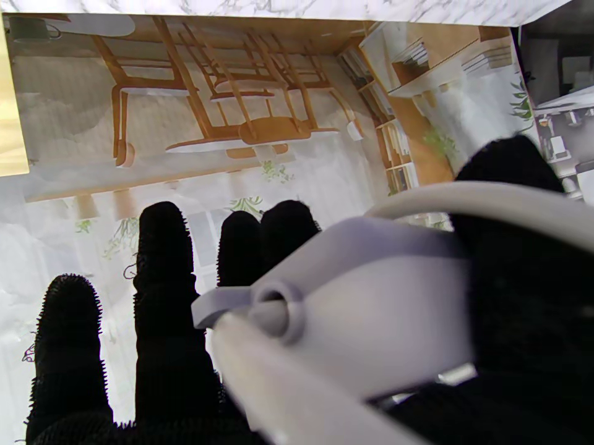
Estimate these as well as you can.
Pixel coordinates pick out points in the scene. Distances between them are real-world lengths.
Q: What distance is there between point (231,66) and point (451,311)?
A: About 0.778 m.
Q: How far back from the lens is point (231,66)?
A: About 0.735 m.
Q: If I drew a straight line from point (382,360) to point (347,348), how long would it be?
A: About 0.007 m.
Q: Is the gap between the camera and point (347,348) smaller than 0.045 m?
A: No.
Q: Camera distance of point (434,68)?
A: About 1.164 m.
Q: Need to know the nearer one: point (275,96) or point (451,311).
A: Point (451,311).
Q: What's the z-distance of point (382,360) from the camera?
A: About 0.066 m.
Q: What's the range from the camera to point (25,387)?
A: About 0.409 m.
